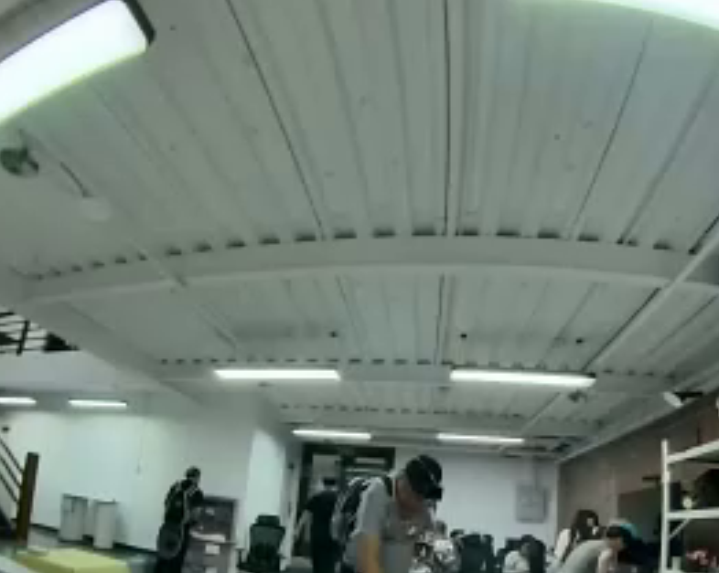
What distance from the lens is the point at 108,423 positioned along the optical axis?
16.420ft

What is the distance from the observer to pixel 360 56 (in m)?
1.780

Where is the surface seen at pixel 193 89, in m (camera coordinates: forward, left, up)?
(1.895, 0.718, 0.948)

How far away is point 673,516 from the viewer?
245.3 centimetres

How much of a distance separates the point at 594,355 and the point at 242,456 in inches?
159.88

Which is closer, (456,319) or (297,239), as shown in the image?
(297,239)

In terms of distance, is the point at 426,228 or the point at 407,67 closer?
the point at 407,67

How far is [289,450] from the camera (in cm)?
518.6

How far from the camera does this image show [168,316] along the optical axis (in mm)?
3945

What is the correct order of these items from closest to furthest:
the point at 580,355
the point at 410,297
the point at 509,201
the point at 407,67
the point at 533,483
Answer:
the point at 407,67
the point at 509,201
the point at 410,297
the point at 580,355
the point at 533,483

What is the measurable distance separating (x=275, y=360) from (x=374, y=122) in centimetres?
331.9

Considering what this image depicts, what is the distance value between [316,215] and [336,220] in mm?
124

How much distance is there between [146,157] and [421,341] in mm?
2856

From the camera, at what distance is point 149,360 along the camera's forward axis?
4.766 meters

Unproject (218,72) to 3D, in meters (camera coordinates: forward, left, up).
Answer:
(1.833, 0.581, 0.976)

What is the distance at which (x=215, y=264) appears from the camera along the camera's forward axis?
2919 mm

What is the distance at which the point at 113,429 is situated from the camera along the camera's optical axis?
16.260 feet

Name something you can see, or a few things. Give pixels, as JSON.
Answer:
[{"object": "ribbed white ceiling", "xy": [316, 34]}]
